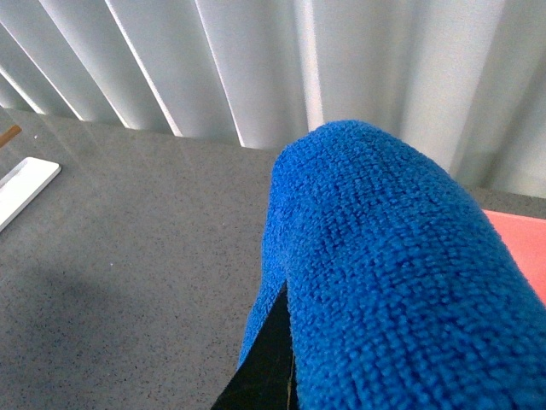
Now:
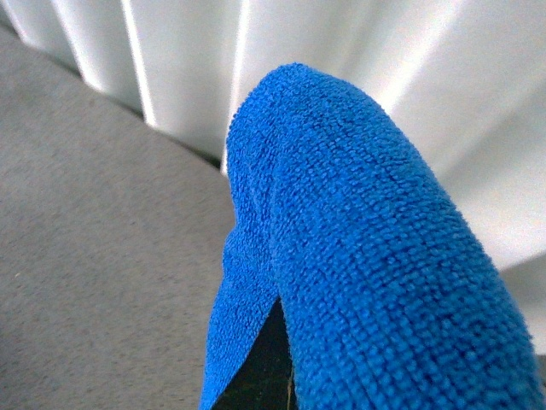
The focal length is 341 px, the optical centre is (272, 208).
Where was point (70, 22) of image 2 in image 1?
[102, 80]
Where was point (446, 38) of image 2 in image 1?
out of view
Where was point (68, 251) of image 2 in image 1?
[138, 232]
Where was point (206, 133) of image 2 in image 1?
[219, 123]
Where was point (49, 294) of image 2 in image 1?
[131, 263]
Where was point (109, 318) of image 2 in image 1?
[178, 266]
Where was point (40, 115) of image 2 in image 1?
[100, 158]
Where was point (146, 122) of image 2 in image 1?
[175, 135]
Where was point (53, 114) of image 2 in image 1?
[109, 154]
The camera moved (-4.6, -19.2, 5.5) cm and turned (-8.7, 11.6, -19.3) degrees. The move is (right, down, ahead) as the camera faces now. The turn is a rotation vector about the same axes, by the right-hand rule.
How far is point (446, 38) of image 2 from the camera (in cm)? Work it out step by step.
Same point in image 1: out of view, so can't triangulate
Estimated depth ~ 22.9 cm
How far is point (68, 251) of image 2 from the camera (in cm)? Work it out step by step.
Same point in image 1: (138, 232)
Lens distortion: small
With the camera's turn undone = (138, 232) rotated by (8.7, -11.6, 19.3) degrees = (58, 117)
Shift in y = 117 - 251 = -134 px
Pixels from centre = 117 - 208 = -91 px
Depth = (focal length * move down - pixels from centre * move ahead) / shift = (341 * (-19.2) - (-91) * 5.5) / (-134) = (-6547.2 - (-500.5)) / (-134) = -6046.7 / (-134) = 45.1 cm
